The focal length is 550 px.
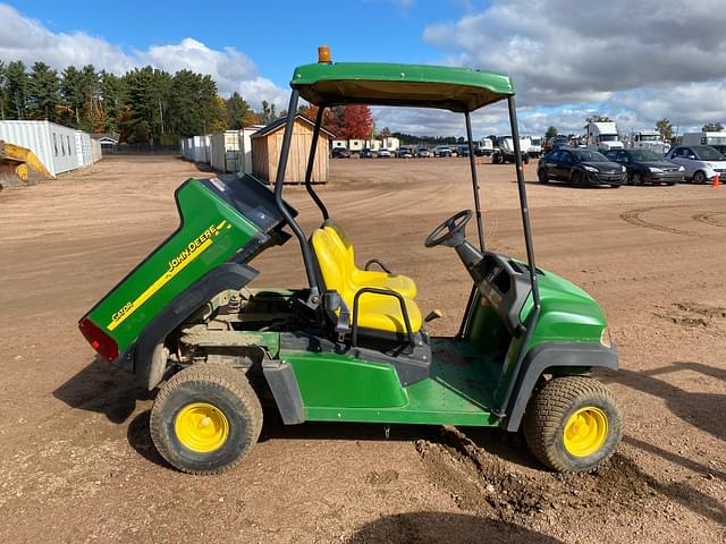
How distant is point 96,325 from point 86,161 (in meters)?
42.0

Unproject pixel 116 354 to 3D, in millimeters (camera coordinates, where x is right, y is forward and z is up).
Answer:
(-1454, 3230, -485)

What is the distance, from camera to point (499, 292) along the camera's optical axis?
11.0 feet

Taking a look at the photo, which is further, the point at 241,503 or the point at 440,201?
the point at 440,201

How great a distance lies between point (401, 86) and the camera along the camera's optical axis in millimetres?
3197

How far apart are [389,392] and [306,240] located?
101 centimetres

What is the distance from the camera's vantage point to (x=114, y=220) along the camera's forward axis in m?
12.4

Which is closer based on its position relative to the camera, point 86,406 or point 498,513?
point 498,513

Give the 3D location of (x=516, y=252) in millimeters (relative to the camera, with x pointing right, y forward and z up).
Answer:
(2478, 8836, 320)

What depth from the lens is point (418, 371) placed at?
3371mm

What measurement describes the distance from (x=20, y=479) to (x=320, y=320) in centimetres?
189

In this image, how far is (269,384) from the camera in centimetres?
308

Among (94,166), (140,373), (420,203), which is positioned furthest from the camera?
(94,166)

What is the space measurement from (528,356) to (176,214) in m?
12.0

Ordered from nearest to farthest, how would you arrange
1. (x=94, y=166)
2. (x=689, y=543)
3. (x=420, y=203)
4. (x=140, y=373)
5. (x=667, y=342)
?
(x=689, y=543), (x=140, y=373), (x=667, y=342), (x=420, y=203), (x=94, y=166)

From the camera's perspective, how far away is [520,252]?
887cm

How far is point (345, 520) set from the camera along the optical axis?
279cm

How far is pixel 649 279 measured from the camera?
290 inches

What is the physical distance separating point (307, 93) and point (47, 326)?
3.86 metres

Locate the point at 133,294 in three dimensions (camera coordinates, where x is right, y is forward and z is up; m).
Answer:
(-1.32, 3.15, -0.13)

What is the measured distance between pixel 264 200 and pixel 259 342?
33.5 inches

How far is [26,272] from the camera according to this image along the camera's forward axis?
25.1ft

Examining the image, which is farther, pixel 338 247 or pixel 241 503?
pixel 338 247
